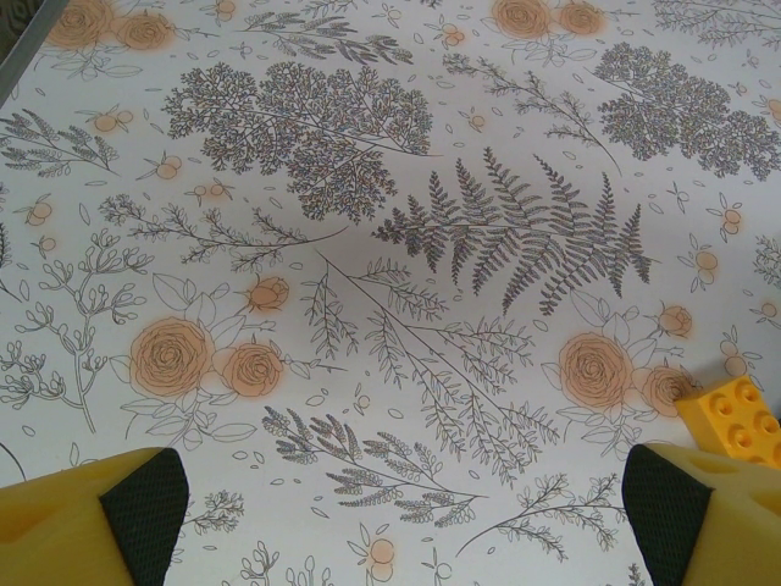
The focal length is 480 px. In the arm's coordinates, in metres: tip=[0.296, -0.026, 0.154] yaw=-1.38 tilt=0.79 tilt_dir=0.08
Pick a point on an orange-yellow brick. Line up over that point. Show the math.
Orange-yellow brick: pixel (730, 421)
Going straight down, the gripper lands at: (370, 463)
Offset right in the picture ≈ 0.171 m
Offset up in the picture ≈ 0.016 m
Picture right, in the arm's axes = (cos(yaw), sin(yaw)) = (cos(-1.38), sin(-1.38)) = (0.190, -0.982)
Picture up, in the arm's axes = (-sin(yaw), cos(yaw)) = (0.982, 0.190)
Move = offset right × picture right + offset up × picture up = 0.171 × (0.190, -0.982) + 0.016 × (0.982, 0.190) = (0.048, -0.165) m
New position = tip + move = (0.296, -0.026) + (0.048, -0.165) = (0.344, -0.191) m
Length of the move = √(0.048² + (-0.165)²) = 0.172 m
Lined up before the move (within 0.02 m)? 0.172 ≥ 0.02, so no
